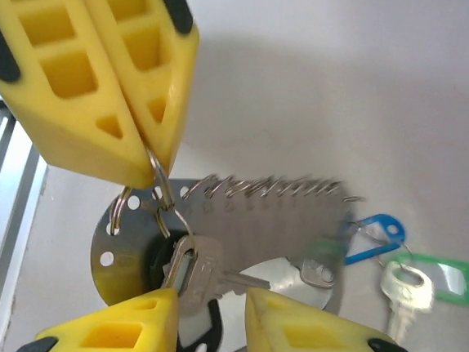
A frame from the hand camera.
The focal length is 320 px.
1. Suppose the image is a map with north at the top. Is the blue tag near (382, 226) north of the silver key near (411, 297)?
Yes
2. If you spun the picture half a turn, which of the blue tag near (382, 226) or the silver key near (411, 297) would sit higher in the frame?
The silver key
